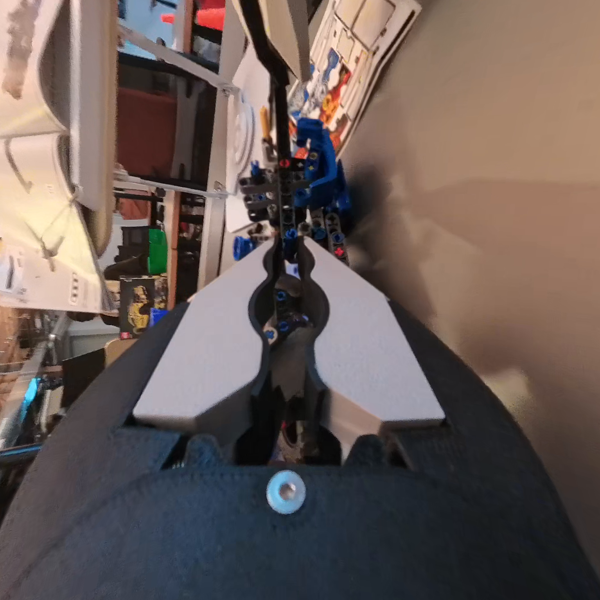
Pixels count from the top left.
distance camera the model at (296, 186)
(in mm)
160 mm.
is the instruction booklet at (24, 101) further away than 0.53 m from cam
No.
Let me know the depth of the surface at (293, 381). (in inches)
6.8 in.
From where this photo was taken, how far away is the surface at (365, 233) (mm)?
190 mm.
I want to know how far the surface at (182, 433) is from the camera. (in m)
0.064 m.
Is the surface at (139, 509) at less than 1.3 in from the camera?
No.
